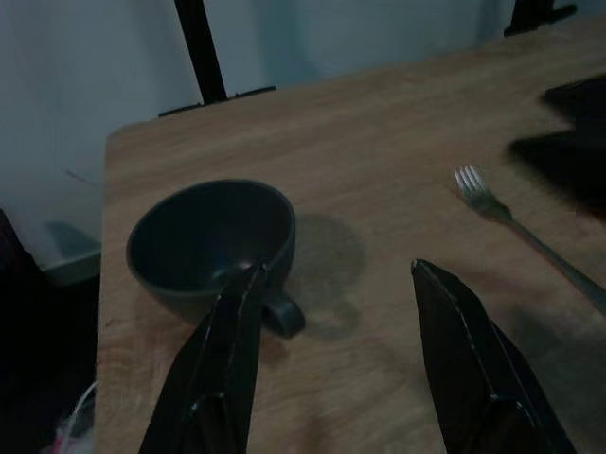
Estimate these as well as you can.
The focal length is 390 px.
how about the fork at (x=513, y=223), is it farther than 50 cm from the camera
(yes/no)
no
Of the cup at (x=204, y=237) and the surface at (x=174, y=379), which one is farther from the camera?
the cup at (x=204, y=237)
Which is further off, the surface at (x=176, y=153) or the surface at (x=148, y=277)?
the surface at (x=176, y=153)
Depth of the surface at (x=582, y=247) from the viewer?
26.6 cm
